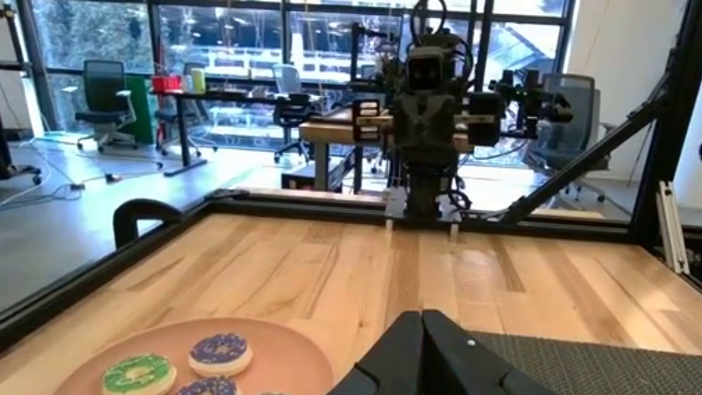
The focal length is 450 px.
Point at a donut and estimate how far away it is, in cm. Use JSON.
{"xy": [139, 377], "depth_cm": 33.0}
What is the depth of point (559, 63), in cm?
385.9
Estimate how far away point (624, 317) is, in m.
0.502
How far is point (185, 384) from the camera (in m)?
0.347
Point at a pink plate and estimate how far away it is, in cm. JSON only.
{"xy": [288, 369], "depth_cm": 36.7}
